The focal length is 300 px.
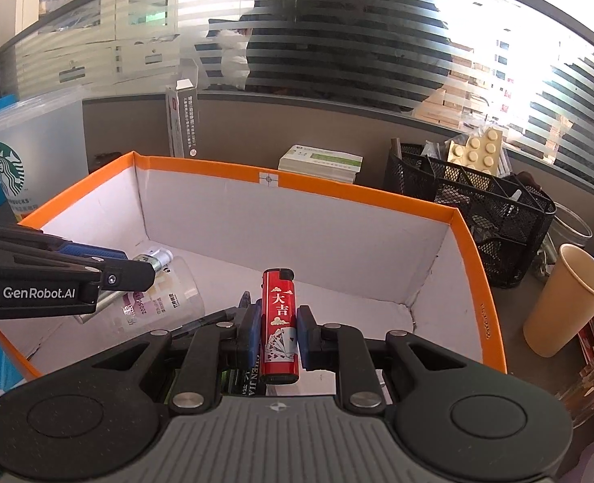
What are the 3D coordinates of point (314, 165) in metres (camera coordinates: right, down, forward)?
(0.021, -0.088, 0.342)

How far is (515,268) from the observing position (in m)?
0.278

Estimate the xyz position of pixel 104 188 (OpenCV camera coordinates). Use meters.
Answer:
(-0.168, -0.047, 0.223)

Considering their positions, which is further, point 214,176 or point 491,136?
point 491,136

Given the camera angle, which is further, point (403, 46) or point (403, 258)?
point (403, 46)

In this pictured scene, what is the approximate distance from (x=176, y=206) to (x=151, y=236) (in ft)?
0.208

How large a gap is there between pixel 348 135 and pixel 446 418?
0.356 meters

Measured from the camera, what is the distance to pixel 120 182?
0.242 meters

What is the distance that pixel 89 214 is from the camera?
213 mm

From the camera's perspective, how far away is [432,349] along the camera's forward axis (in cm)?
7.8

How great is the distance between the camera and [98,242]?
23.3 cm

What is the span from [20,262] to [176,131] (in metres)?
0.323

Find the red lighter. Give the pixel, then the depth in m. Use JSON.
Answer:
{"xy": [279, 327], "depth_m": 0.124}

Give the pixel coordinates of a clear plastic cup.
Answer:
(166, 291)

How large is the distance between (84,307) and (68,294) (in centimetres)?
1.0

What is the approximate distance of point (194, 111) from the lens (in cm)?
33.7

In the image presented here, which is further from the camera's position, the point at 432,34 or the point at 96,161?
the point at 96,161

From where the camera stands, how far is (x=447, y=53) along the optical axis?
27.4 centimetres

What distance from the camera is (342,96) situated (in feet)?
1.122
